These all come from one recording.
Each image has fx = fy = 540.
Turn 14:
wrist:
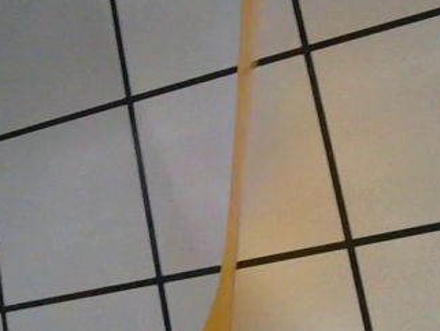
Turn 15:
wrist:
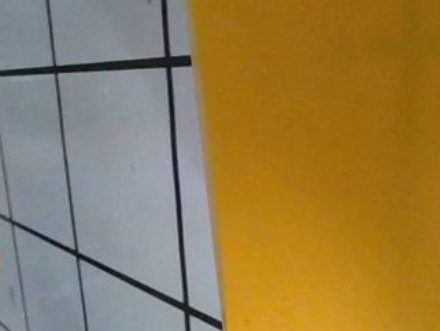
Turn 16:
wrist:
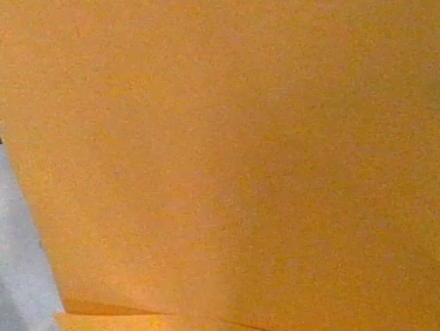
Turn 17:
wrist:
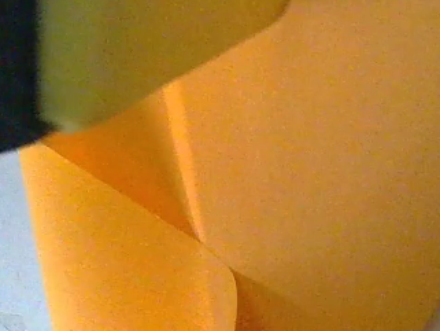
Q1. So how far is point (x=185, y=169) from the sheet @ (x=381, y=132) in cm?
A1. 3.8 cm

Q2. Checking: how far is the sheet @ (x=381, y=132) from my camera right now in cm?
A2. 7.5 cm

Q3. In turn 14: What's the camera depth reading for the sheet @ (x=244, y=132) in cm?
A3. 28.2 cm

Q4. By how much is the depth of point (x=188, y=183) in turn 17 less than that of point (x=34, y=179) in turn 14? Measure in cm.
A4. 21.5 cm

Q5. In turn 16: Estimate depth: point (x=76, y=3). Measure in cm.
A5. 9.5 cm

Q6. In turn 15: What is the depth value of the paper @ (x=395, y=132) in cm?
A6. 13.2 cm

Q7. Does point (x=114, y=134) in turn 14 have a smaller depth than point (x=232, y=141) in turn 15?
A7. no

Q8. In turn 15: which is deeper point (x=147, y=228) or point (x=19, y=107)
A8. point (x=19, y=107)

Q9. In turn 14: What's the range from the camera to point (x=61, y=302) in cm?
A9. 29.8 cm

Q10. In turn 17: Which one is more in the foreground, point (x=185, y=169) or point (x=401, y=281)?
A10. point (x=401, y=281)

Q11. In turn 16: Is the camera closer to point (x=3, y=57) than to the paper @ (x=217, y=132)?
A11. no

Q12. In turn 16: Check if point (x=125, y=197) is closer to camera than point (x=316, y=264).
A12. no

